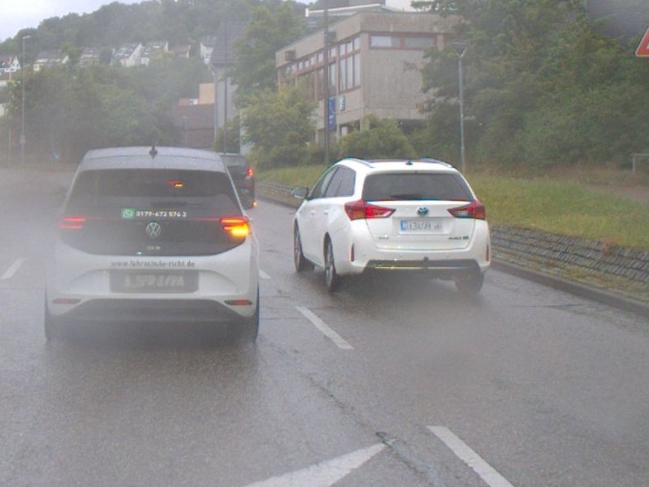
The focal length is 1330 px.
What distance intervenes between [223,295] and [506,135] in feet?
127

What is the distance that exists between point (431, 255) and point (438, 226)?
12.2 inches

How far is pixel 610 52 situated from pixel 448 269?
33.2 metres

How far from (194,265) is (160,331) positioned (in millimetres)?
544

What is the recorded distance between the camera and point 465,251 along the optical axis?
14.1 m

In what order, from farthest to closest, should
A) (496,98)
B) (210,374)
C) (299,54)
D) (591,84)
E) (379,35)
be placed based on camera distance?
(299,54) → (379,35) → (496,98) → (591,84) → (210,374)

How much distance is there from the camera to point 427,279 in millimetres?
14698

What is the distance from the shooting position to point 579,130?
43896 millimetres

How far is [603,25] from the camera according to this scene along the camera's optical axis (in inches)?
1913

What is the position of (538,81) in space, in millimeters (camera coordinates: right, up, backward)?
(7337, 5352, -46725)

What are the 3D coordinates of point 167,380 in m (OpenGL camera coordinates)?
(-1.09, -0.90, -9.26)

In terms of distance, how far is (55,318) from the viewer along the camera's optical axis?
10.1m

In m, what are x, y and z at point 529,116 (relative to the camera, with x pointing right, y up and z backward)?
(6.97, 4.14, -46.40)

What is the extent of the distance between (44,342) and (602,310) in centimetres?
598

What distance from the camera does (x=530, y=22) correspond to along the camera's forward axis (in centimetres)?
5037

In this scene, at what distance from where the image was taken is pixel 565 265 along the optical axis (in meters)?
17.1

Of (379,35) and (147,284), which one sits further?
(379,35)

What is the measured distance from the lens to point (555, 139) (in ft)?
146

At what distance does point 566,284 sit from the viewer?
16.1 m

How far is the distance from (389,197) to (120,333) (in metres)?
4.67

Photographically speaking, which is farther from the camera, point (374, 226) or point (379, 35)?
point (379, 35)

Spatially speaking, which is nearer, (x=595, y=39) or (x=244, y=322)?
(x=244, y=322)

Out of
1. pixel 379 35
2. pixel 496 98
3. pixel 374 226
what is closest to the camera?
pixel 374 226
